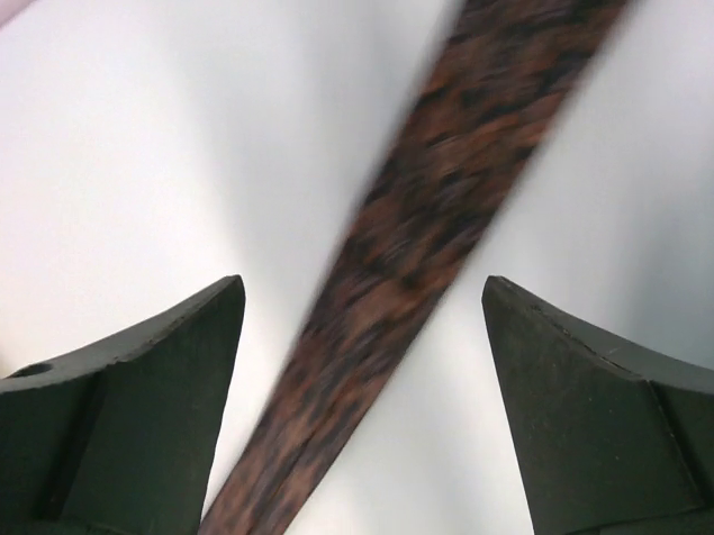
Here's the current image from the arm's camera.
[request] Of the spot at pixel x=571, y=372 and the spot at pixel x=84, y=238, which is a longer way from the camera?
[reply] The spot at pixel x=84, y=238
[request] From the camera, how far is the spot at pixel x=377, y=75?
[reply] 9.5 inches
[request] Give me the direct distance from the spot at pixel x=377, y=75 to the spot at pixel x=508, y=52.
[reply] 2.7 inches
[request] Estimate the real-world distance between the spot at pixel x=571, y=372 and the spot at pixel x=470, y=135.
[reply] 6.5 inches
